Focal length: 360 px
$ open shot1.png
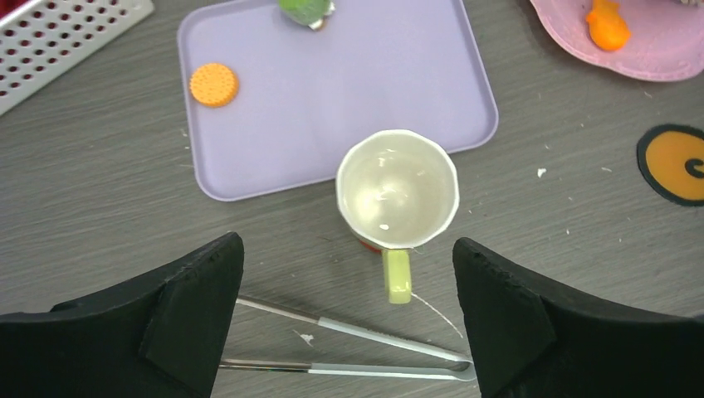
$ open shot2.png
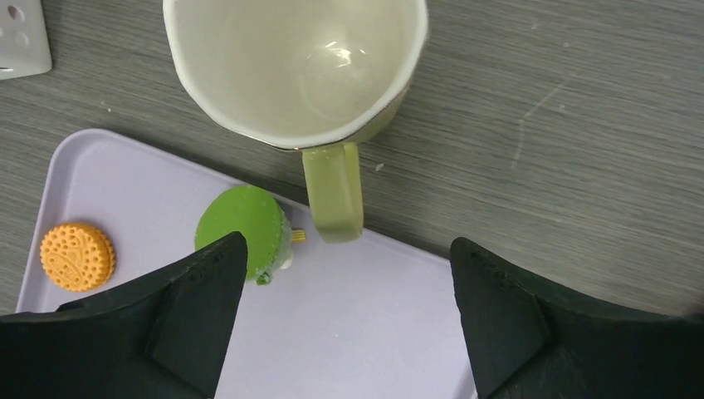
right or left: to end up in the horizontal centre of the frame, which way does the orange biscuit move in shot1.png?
Right.
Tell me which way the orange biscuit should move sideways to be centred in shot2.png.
Right.
